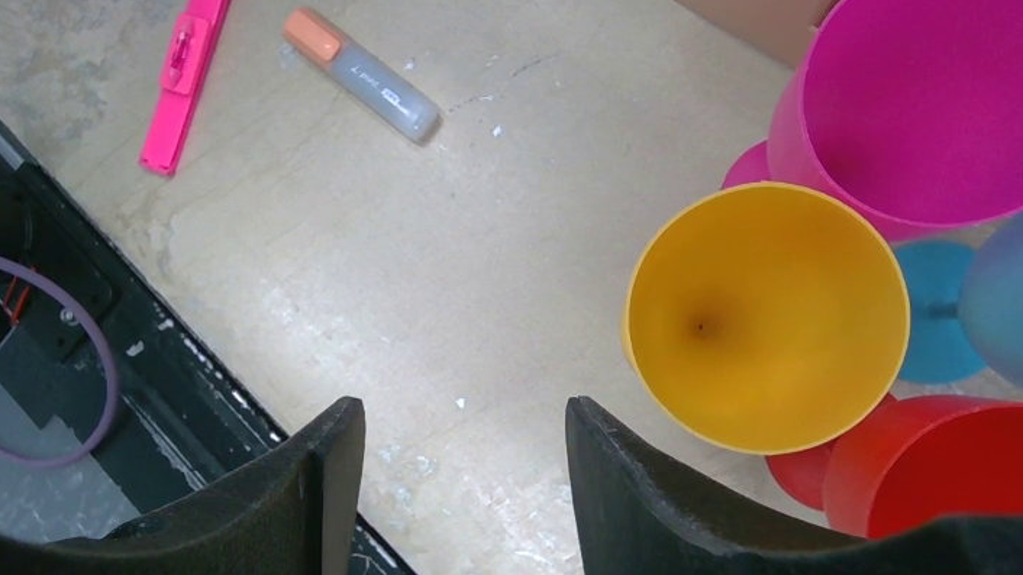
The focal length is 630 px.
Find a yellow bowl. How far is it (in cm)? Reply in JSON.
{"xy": [764, 326], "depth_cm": 27.1}
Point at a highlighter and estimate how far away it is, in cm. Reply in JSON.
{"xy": [316, 36], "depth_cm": 38.6}
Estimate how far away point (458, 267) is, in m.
0.38
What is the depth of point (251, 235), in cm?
41.5
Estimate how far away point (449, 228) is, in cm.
38.5
